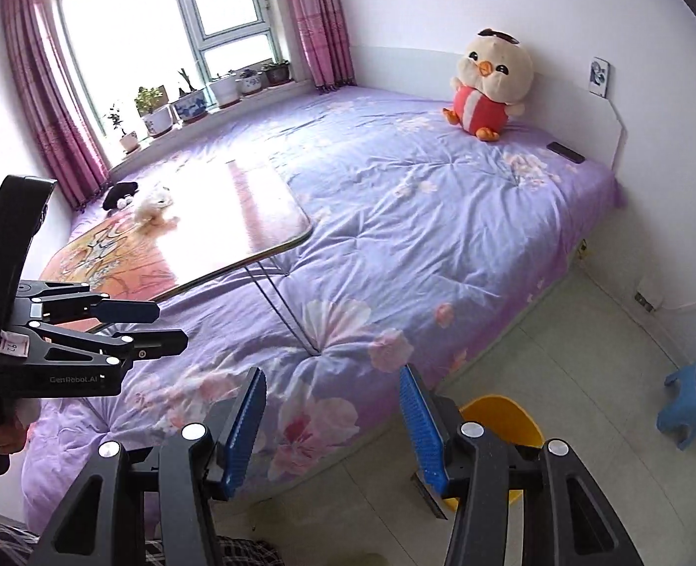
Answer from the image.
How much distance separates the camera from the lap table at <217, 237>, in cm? 33.9 cm
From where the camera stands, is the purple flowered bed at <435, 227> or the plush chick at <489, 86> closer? the purple flowered bed
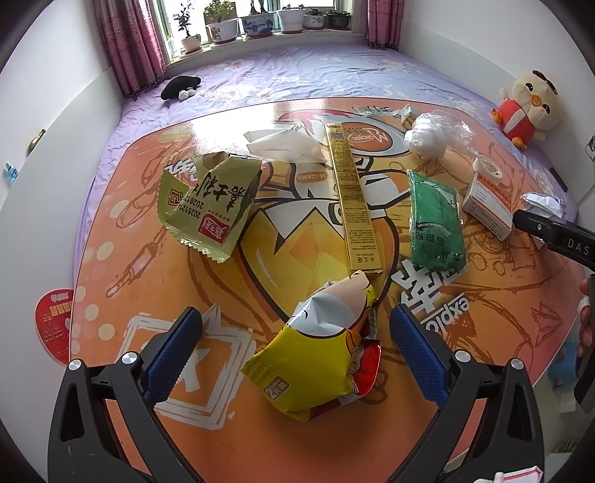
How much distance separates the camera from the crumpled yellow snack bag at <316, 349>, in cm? 7.6 cm
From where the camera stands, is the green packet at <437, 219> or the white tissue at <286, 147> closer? the green packet
